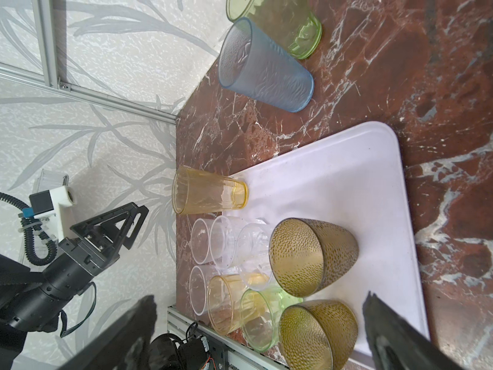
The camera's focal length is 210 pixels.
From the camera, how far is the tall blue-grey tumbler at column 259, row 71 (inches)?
10.6 inches or so.
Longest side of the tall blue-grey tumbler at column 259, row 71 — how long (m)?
I make the tall blue-grey tumbler at column 259, row 71 about 0.151 meters.
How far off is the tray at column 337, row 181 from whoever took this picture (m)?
0.296 meters or so.
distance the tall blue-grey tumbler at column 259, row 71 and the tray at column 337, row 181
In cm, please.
It comes to 17.6 centimeters.
